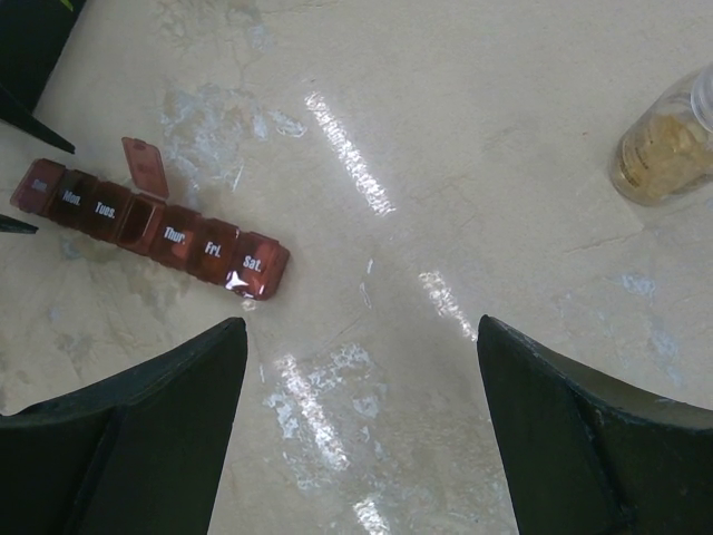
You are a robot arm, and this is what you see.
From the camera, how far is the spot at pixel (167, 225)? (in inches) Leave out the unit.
11.3
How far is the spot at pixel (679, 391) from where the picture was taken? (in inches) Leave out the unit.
9.8
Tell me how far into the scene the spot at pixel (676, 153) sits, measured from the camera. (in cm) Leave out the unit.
21.0
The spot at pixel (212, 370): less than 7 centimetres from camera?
no
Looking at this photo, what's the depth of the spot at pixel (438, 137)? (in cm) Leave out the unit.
29.0
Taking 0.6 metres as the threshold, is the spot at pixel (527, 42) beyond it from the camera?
no
